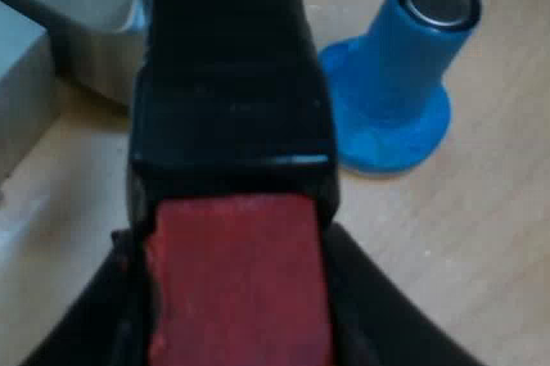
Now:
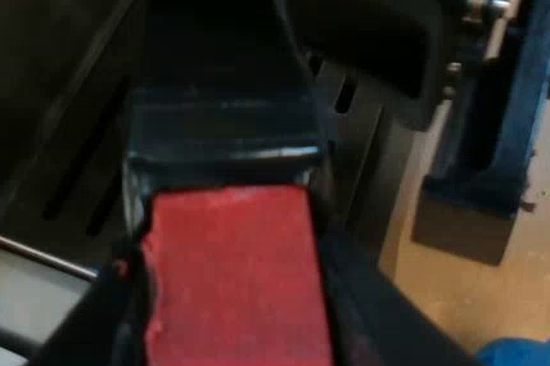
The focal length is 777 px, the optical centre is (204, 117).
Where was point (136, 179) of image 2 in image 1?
moved
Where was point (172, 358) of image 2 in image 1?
moved
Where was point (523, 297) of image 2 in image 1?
hidden
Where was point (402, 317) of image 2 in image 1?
on the gripper
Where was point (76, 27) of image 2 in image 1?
out of view
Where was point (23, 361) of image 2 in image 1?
on the gripper
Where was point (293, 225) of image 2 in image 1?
moved
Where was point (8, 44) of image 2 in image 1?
out of view
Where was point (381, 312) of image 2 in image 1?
on the gripper
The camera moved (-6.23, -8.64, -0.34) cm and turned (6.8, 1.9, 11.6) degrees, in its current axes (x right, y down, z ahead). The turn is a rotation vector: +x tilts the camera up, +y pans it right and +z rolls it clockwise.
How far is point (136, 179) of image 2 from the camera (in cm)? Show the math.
In image 1: it moved, so can't triangulate
Depth by eye ≈ 9.5 cm
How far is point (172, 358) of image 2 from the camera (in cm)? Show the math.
In image 1: it moved, so can't triangulate
Depth by eye ≈ 8.2 cm
